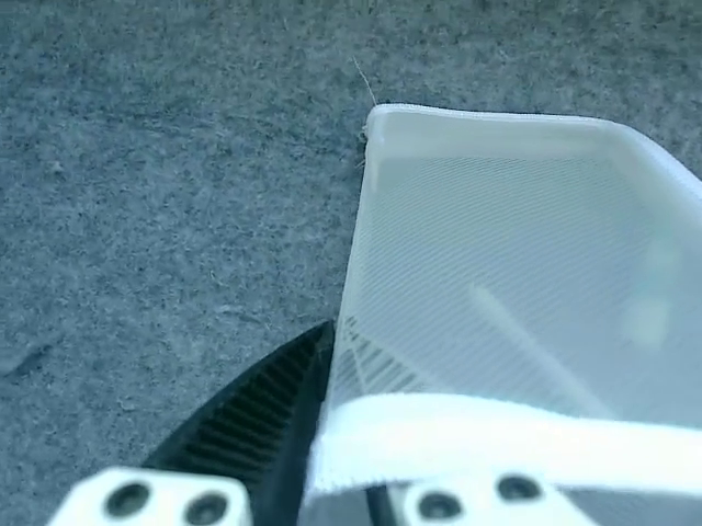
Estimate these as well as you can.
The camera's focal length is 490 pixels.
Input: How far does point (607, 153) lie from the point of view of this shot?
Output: Approximately 9.9 inches
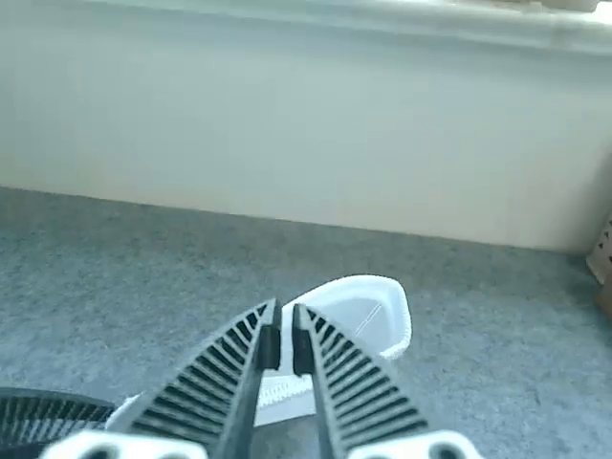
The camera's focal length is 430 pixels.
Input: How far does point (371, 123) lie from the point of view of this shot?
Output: Approximately 19.2 inches
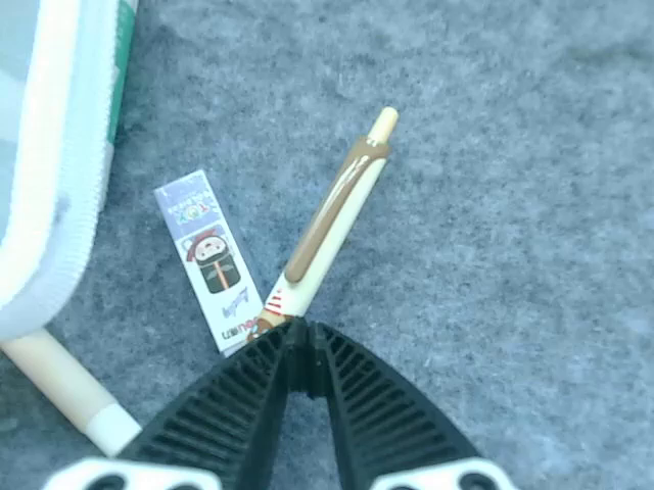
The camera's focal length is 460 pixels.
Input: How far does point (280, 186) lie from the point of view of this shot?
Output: Approximately 5.7 inches
